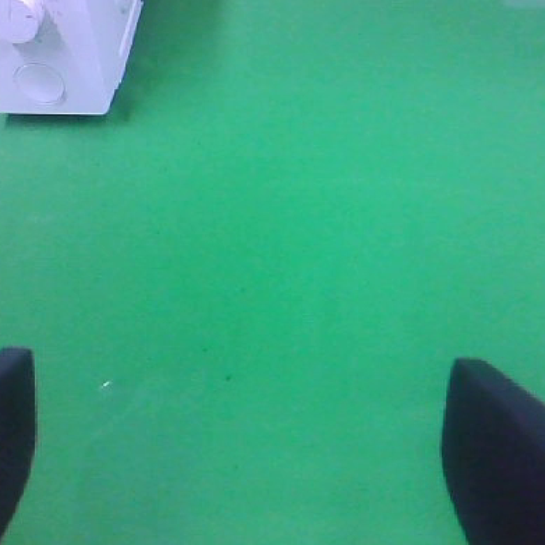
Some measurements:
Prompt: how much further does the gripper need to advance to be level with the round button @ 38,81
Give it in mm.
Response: 401

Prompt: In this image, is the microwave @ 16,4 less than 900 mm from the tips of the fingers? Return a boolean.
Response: True

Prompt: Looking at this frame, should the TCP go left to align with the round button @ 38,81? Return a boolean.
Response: True

